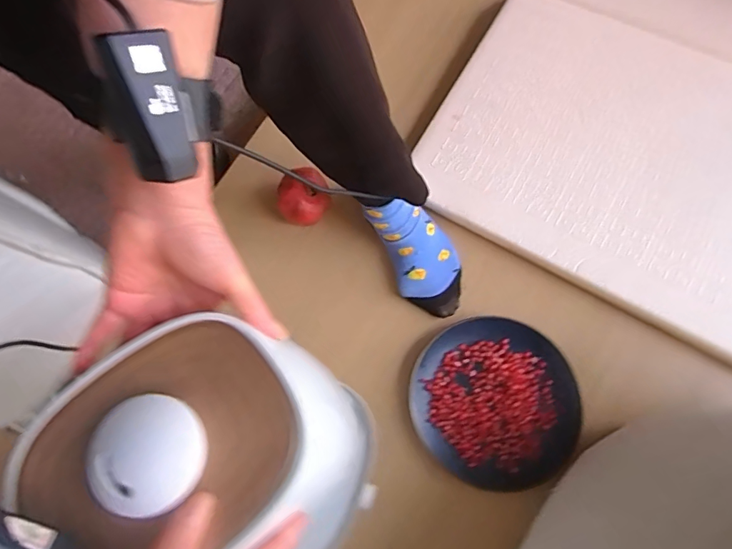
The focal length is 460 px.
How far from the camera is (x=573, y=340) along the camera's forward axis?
0.632 metres

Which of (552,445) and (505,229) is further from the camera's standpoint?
(505,229)

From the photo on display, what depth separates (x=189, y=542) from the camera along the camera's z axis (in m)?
0.243

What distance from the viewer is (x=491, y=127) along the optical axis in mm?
676

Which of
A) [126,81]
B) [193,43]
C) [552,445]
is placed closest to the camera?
[126,81]

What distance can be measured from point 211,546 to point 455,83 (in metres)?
0.669

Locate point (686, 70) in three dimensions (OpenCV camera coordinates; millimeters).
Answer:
(483, -308, 694)

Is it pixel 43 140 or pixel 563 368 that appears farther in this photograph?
pixel 43 140

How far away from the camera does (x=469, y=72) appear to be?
2.279 ft

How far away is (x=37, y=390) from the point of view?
22.81 inches

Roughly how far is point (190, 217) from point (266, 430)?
0.138m

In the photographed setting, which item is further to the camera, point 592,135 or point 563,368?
point 592,135

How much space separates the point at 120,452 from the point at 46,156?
1.019 meters

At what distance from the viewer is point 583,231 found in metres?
0.629

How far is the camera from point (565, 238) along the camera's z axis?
24.69 inches

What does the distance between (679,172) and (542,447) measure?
1.425 ft

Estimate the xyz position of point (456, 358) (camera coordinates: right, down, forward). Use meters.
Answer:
(0.120, 0.111, 0.609)

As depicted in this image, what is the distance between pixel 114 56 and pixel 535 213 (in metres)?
0.559

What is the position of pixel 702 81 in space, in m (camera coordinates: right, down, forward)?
(0.502, -0.289, 0.689)

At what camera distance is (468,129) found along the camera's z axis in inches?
26.67

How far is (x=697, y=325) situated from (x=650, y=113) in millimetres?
314

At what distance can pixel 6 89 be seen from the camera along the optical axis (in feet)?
3.275

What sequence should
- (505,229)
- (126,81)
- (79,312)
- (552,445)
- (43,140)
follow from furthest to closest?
1. (43,140)
2. (505,229)
3. (552,445)
4. (79,312)
5. (126,81)
